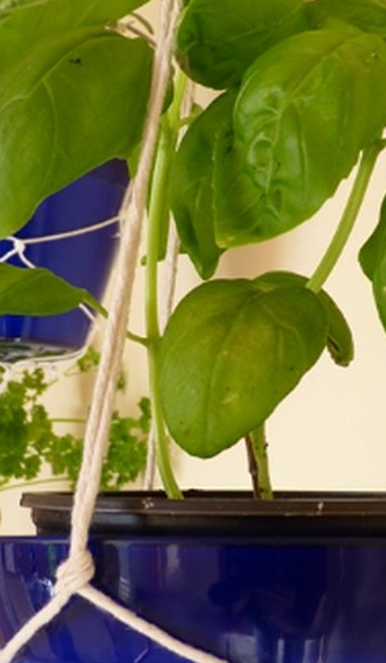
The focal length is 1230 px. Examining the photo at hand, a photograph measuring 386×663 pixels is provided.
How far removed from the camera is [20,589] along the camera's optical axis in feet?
1.32

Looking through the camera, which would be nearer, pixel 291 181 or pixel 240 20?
pixel 291 181

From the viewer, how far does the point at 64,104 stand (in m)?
0.41

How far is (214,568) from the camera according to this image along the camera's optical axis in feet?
1.18

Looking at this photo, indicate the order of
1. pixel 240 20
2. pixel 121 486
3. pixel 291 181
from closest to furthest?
pixel 291 181
pixel 240 20
pixel 121 486

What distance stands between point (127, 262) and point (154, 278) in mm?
85

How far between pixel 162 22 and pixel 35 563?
0.18 metres

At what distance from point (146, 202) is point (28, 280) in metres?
0.06

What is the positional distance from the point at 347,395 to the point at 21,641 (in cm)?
37

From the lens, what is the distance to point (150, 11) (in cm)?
111

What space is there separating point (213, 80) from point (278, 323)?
120 mm

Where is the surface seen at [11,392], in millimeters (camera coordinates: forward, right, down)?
(1016, -151, 51)

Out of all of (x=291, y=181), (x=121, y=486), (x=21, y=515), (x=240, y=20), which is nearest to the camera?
(x=291, y=181)

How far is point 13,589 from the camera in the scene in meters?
0.41

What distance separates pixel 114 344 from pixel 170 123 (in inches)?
4.8

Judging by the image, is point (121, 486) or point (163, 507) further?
point (121, 486)

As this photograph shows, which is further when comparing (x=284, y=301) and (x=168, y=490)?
(x=168, y=490)

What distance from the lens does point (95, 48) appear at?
42 centimetres

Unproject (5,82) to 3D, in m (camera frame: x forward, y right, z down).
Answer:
(0.42, -0.06, -0.08)

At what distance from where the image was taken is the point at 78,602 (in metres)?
0.38

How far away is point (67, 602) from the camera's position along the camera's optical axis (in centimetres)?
38

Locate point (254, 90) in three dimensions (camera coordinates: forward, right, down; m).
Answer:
(0.37, 0.02, -0.07)

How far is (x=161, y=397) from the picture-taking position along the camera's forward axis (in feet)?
1.35
